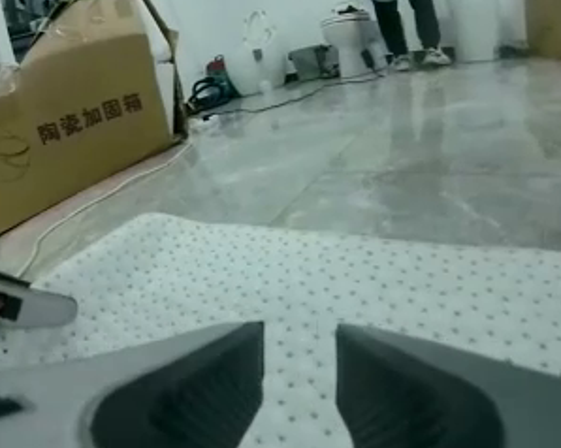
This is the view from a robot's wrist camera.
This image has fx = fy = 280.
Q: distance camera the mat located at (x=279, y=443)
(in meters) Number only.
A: 0.146
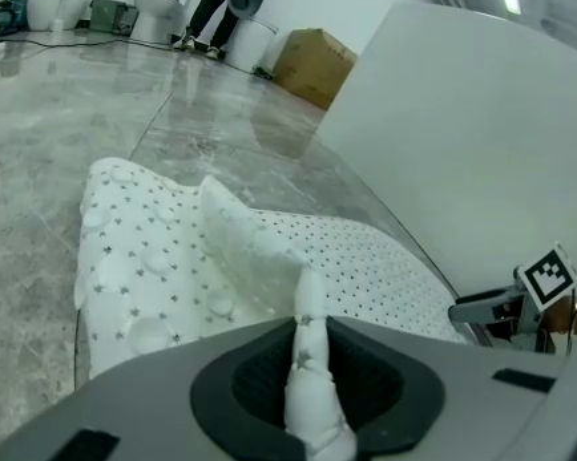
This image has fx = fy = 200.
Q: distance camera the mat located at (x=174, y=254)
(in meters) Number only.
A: 0.134
